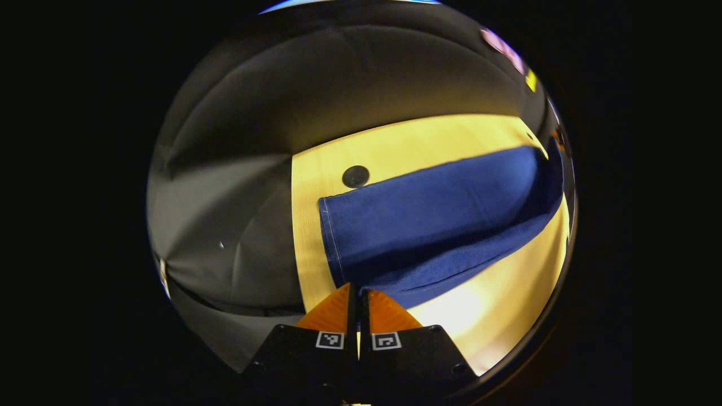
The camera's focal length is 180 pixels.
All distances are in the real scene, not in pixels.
Q1. How far from the spot at (338, 302) is the spot at (388, 325)? Round it. Answer in a sentence.
A1. From the spot at (388, 325) to the spot at (338, 302) it is 0.04 meters.

Q2. How far from the spot at (384, 331) is the spot at (382, 337)? Round it. Answer in a sentence.
A2. From the spot at (382, 337) to the spot at (384, 331) it is 0.01 meters.

Q3. camera to the spot at (338, 302) distance pls
Round it. Answer in a sentence.
A3. The distance between the lens and the spot at (338, 302) is 0.10 meters.

Q4. The spot at (431, 329): more than 0.03 meters from the lens or not? Yes or no?
A4. yes

Q5. Let me know the depth of the spot at (382, 337). Round it. Answer in a sentence.
A5. Looking through the camera, the spot at (382, 337) is about 0.06 meters away.

Q6. Give me the range from the camera to the spot at (384, 331). Round it. Answer in a sentence.
A6. The distance from the camera to the spot at (384, 331) comes out to 0.07 meters.

Q7. Give me the depth of the spot at (388, 325). Round it. Answer in a sentence.
A7. The camera is separated from the spot at (388, 325) by 0.08 meters.

